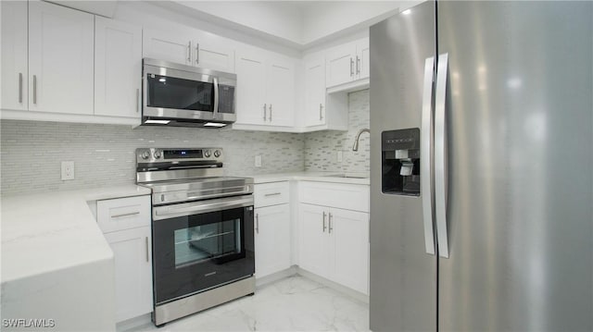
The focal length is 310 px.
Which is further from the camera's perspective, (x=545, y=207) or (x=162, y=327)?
(x=162, y=327)

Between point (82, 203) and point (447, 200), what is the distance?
5.32ft

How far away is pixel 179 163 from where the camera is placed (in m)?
2.55

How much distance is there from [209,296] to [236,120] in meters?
1.40

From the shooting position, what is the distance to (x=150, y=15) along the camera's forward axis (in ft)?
7.27

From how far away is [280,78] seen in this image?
2967mm

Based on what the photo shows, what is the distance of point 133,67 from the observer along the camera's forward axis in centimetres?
210

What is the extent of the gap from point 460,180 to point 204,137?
2100 millimetres

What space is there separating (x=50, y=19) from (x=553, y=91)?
2572 millimetres

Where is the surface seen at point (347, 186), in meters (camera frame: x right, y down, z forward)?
(0.39, 0.16, 2.34)

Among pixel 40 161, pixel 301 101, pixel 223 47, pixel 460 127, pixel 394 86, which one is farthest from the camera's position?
pixel 301 101

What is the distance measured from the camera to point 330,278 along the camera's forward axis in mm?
2520

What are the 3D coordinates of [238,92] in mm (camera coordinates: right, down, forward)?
(-503, -644, 2672)

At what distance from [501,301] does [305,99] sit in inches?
90.8

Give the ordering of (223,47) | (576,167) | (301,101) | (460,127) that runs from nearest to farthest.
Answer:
1. (576,167)
2. (460,127)
3. (223,47)
4. (301,101)

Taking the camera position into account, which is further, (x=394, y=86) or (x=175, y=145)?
(x=175, y=145)

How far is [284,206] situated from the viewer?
2.76 m

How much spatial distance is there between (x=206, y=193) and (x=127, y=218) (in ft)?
1.69

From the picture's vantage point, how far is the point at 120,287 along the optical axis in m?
1.91

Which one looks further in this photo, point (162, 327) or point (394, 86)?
point (162, 327)

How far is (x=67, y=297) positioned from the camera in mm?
480

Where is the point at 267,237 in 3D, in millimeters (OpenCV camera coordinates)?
(-251, 613, 2641)

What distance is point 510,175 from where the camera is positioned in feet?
4.21
